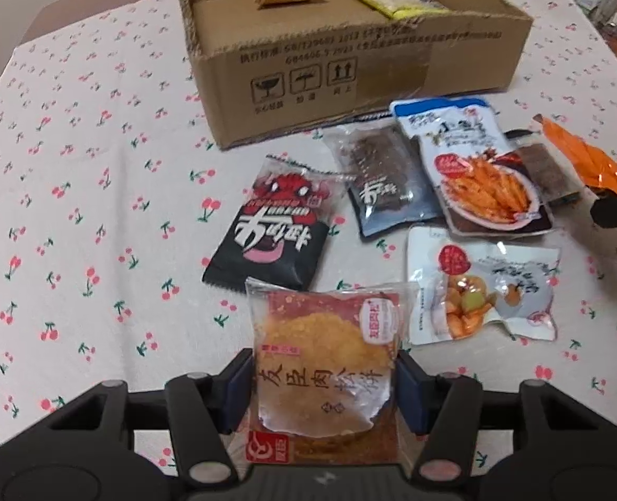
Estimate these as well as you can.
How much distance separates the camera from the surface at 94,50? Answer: around 33.6 centimeters
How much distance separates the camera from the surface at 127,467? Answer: around 5.6 centimeters
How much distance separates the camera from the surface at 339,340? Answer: around 13.8 centimeters
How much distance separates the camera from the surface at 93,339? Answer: around 18.7 centimeters
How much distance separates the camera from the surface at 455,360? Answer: around 17.9 centimeters
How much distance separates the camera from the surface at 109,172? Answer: around 24.4 centimeters
